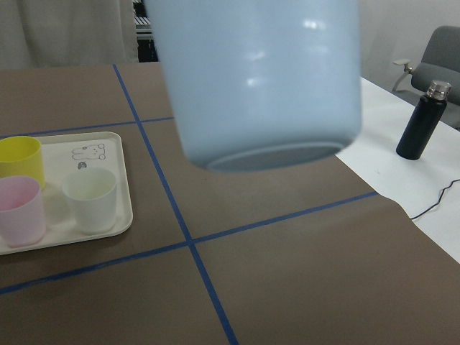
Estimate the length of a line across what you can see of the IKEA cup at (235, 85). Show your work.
Real size ≈ 8.8 cm
Opposite edges: (167, 85), (359, 85)
Size in the image = 359 − 167 = 192 px
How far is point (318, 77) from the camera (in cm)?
13.6
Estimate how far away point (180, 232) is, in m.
0.540
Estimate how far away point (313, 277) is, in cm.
49.4
